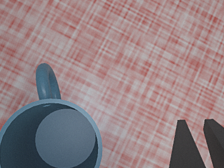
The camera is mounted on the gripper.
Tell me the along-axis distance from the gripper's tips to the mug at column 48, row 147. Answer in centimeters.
I'd say 10.0 centimeters.
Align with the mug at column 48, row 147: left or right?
For the mug at column 48, row 147, it's left.
